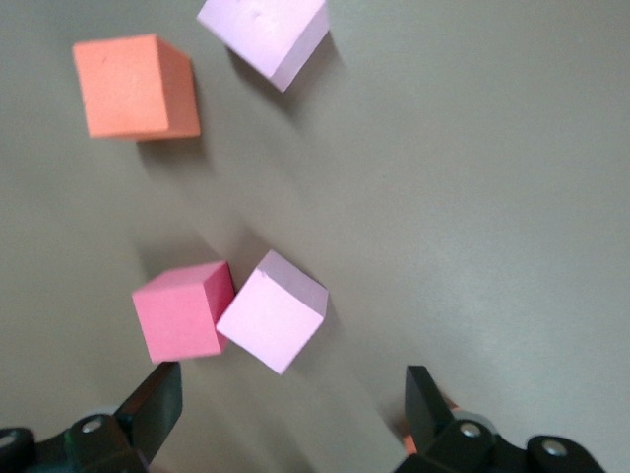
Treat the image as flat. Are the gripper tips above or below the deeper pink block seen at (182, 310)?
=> below
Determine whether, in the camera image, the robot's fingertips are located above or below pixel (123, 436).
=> above
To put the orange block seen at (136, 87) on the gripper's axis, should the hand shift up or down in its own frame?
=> up
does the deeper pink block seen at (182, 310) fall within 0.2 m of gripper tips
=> yes
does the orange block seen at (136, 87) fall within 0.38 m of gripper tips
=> yes
